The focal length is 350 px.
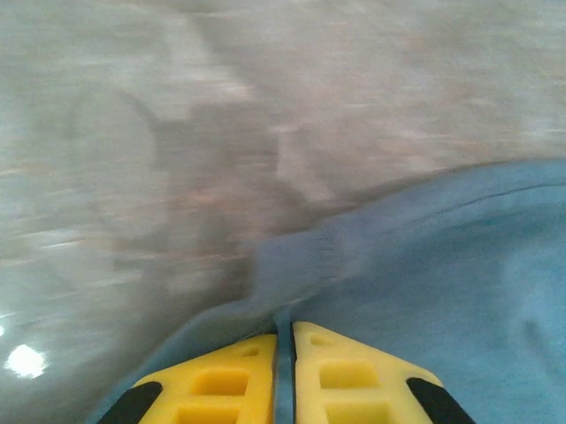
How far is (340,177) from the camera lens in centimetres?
8.9

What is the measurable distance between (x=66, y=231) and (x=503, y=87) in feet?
0.382

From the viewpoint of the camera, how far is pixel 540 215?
101 mm

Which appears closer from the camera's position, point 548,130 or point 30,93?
point 30,93

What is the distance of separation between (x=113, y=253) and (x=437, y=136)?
8.7 cm

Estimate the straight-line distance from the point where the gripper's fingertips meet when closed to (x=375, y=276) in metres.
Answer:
0.031

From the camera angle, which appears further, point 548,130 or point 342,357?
point 548,130

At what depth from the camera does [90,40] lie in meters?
0.074

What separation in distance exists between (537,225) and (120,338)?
121 mm

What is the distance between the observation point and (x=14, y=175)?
77 mm

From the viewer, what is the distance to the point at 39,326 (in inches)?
3.28

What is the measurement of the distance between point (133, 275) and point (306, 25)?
73 millimetres

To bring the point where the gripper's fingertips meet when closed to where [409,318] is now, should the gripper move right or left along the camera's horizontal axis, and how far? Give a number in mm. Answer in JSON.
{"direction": "right", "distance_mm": 36}

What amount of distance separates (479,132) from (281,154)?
0.055 metres

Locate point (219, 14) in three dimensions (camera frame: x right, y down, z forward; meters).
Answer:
(-0.013, -0.045, 0.078)

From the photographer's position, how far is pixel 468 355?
0.347 ft

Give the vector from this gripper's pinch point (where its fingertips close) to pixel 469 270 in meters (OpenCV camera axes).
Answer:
(0.055, -0.018, 0.008)

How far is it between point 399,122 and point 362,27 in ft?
0.081

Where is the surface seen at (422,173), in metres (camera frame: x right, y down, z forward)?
(0.038, -0.010, 0.092)

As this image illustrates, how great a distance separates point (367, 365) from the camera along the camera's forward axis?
0.229ft

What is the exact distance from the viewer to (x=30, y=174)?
7.7 centimetres

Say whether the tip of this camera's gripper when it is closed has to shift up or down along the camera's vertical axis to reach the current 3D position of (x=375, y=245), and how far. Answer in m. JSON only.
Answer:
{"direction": "up", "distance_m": 0.026}

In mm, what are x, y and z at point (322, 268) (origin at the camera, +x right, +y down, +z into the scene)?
(11, 15, 90)

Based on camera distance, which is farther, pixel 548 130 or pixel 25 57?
pixel 548 130

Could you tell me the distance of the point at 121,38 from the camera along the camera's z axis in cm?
7.5
